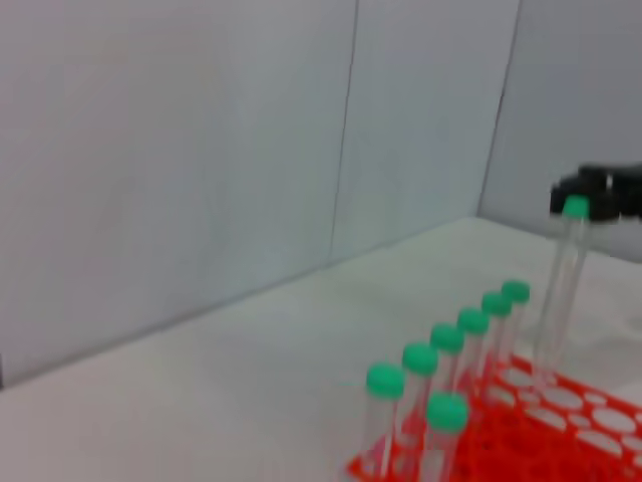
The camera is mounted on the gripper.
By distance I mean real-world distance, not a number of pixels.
**How far is the spot at (523, 353) from the spot at (570, 170)? No need to be exact. Tell me briefly.**
Straight line: 0.43 meters.

**What is the true 3D distance from the spot at (51, 139) to the spot at (20, 451)? No need to be exact. Tell me briefly.**
Just about 0.22 meters.

**Camera distance of the spot at (178, 392)? No need to be exact. Answer in a sentence.**
The depth is 0.50 meters.

**Does the spot at (570, 170) lie farther from the camera than the spot at (313, 455)? True or false?**
true

**In this picture, how far from the camera is the spot at (20, 451)? No need to be exact. Tell me briefly.**
Roughly 0.42 meters.

**What's the z-distance of the spot at (523, 353) from the camera? No need to be exact. Tell me briefly.**
0.61 meters.

**Check whether the distance from the camera to the spot at (466, 371) exceeds 0.8 meters. True or false?**
false

**Taking depth into account, what's the distance between the spot at (178, 392) and the spot at (466, 371)? No need to be exact. Tell me briefly.**
About 0.23 meters, straight-line.

